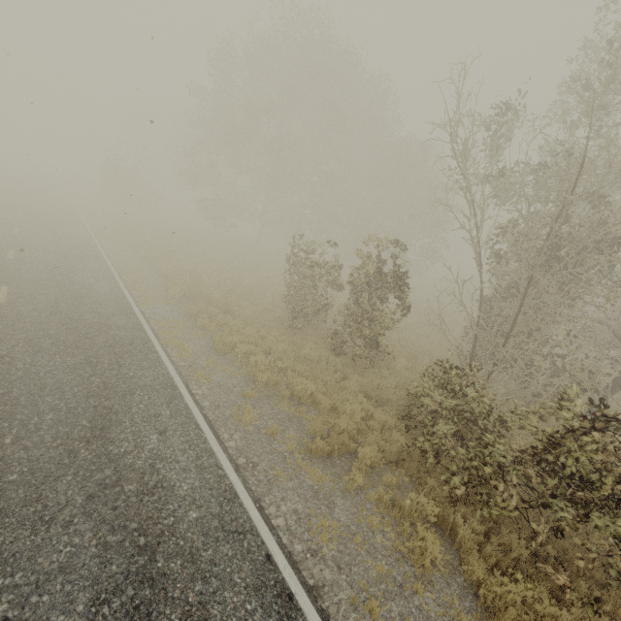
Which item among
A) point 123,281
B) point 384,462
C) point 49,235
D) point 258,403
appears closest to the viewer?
point 384,462

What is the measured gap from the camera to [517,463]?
6.15m

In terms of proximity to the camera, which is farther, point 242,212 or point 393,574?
point 242,212

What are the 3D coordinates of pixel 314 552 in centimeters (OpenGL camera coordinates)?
(7, -401, -514)

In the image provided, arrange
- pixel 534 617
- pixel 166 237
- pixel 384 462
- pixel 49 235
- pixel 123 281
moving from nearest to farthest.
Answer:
pixel 534 617, pixel 384 462, pixel 123 281, pixel 49 235, pixel 166 237

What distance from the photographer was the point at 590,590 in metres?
5.83

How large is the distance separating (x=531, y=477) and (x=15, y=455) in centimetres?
924

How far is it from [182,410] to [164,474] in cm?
183

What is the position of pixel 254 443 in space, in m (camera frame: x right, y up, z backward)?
(-1.27, -3.04, -7.07)

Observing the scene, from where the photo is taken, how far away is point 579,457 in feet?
15.8

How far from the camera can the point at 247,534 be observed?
4992 mm

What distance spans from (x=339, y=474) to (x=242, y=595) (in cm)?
307

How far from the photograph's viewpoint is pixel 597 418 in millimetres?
5344

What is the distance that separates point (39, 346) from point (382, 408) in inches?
380

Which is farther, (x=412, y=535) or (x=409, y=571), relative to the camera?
(x=412, y=535)

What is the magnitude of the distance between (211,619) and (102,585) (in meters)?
1.42

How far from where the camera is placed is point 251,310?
558 inches

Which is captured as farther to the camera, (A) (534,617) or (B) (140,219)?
(B) (140,219)

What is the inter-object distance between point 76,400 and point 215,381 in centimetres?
324

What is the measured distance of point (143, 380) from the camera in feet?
25.7

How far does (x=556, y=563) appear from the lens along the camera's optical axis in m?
6.06

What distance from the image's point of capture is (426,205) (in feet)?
86.0

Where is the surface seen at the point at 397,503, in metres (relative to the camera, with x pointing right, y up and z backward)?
(1.73, -3.85, -6.20)
